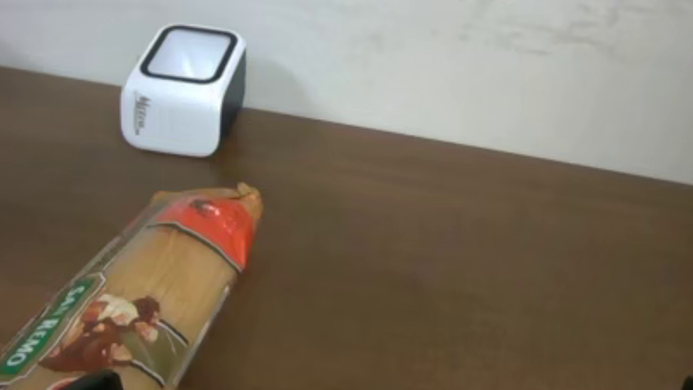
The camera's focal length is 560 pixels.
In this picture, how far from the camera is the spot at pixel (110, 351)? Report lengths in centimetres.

Looks like 27.2 centimetres.

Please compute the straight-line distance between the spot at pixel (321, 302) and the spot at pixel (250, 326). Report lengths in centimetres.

I get 4.9 centimetres.

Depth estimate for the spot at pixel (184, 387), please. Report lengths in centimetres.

About 30.6 centimetres.

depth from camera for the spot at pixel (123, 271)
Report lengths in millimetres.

Somewhere near 323 millimetres.

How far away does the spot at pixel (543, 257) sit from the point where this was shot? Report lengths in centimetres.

That's 44.2 centimetres.

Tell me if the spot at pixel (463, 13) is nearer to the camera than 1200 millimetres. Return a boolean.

true

